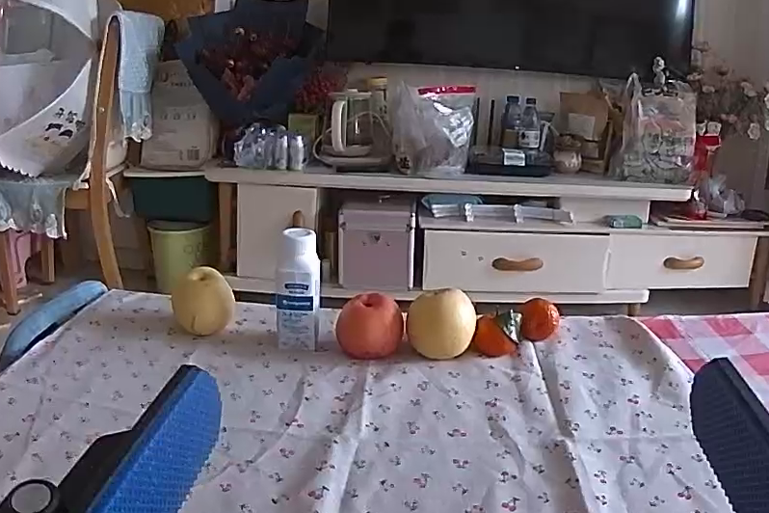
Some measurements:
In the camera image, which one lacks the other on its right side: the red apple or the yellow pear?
the red apple
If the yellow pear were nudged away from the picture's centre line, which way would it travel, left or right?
left
